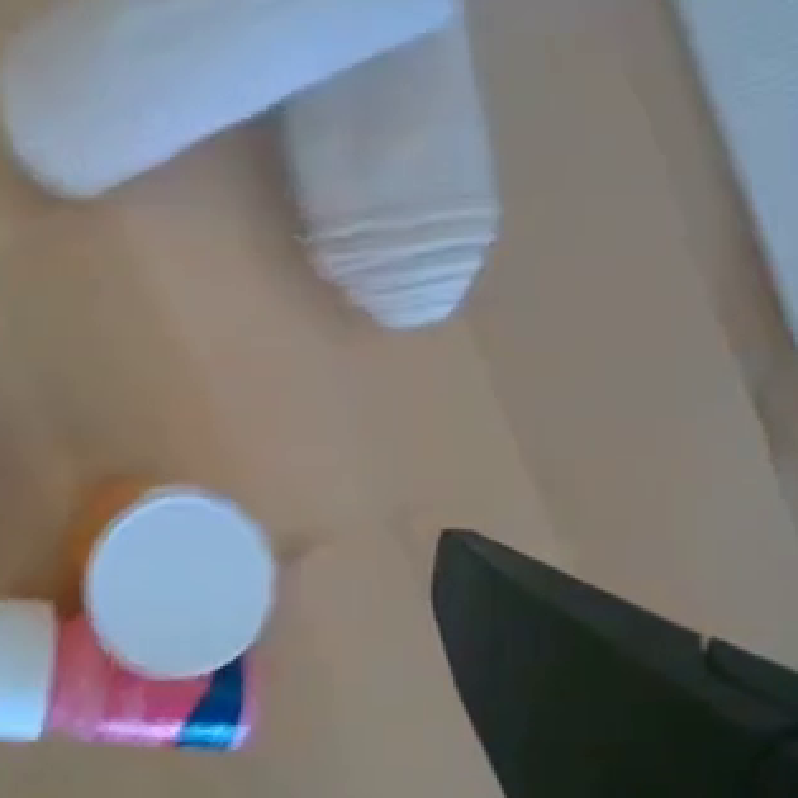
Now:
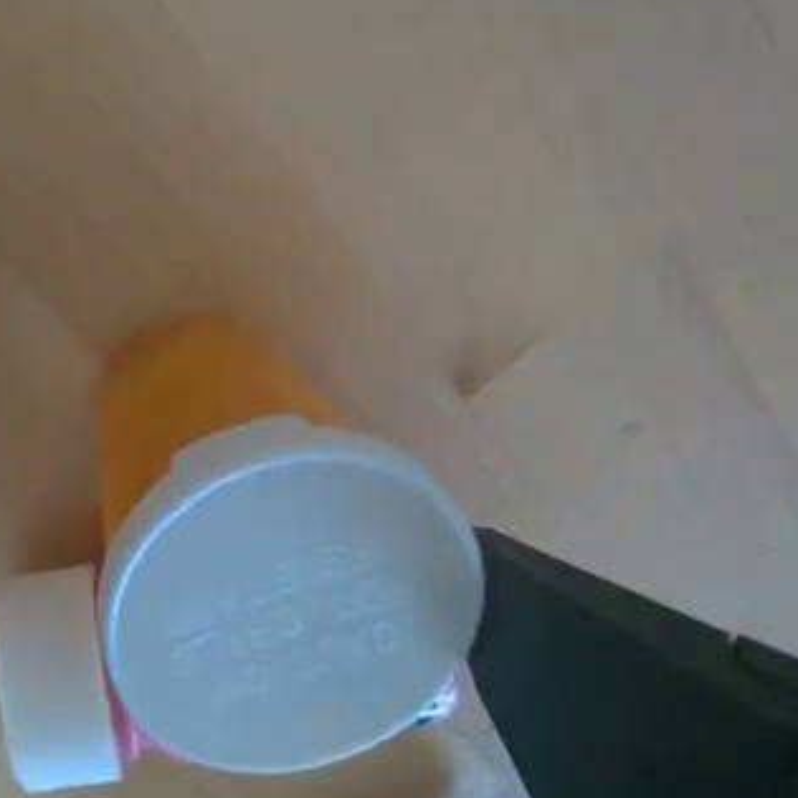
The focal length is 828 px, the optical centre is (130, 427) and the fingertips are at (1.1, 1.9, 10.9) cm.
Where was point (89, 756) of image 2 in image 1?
[30, 706]
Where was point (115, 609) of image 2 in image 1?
[97, 560]
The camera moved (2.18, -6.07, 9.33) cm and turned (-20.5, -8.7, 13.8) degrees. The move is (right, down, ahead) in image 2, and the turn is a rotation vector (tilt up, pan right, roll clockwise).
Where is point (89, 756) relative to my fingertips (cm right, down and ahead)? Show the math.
In image 1: (30, 706)
Lens distortion: small
Without the rotation = (30, 706) rotated by (20.5, 8.7, -13.8) degrees = (189, 402)
Shift in y = 402 − 756 = -354 px
Pixels from centre = 402 − 427 = -25 px
Depth = (focal length × move down − pixels from centre × move ahead) ÷ shift = (828 × (-6.07) − (-25) × 9.33) ÷ (-354) = (-5025.96 − (-233.25)) ÷ (-354) = -4792.71 ÷ (-354) = 13.5 cm
Right of the camera = (x − centre x) × depth ÷ focal length = (89 − 130) × 13.5 ÷ 828 = -0.7 cm
Down from the camera = (y − centre y) × depth ÷ focal length = (756 − 427) × 13.5 ÷ 828 = 5.4 cm
From the fingertips = (right, down, depth) − fingertips = (-0.7, 5.4, 13.5) − (1.1, 1.9, 10.9) = (-1.8, 3.5, 2.6) cm
Would the fingertips close on that exact spot? no
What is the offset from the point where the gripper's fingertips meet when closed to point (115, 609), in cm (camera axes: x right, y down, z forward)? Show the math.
In image 1: (97, 560)
Lens distortion: small
Without the rotation = (97, 560) rotated by (20.5, 8.7, -13.8) degrees = (220, 251)
Shift in y = 251 − 609 = -358 px
Pixels from centre = 251 − 427 = -176 px
Depth = (focal length × move down − pixels from centre × move ahead) ÷ shift = (828 × (-6.07) − (-176) × 9.33) ÷ (-358) = (-5025.96 − (-1642.08)) ÷ (-358) = -3383.88 ÷ (-358) = 9.5 cm
Right of the camera = (x − centre x) × depth ÷ focal length = (115 − 130) × 9.5 ÷ 828 = -0.2 cm
Down from the camera = (y − centre y) × depth ÷ focal length = (609 − 427) × 9.5 ÷ 828 = 2.1 cm
From the fingertips = (right, down, depth) − fingertips = (-0.2, 2.1, 9.5) − (1.1, 1.9, 10.9) = (-1.3, 0.2, -1.4) cm
Would the fingertips close on that exact spot? yes
